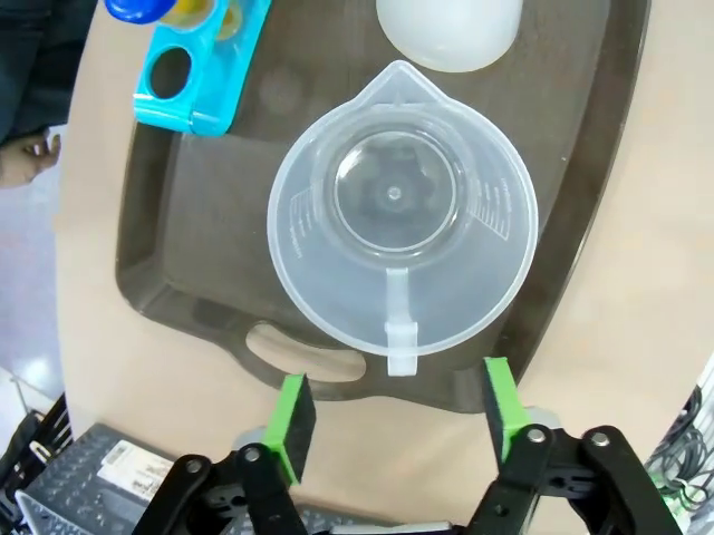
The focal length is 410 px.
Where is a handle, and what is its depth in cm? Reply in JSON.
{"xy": [401, 336], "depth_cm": 16.1}
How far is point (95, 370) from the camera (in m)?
0.314
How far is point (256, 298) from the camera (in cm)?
27.5
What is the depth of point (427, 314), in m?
0.172
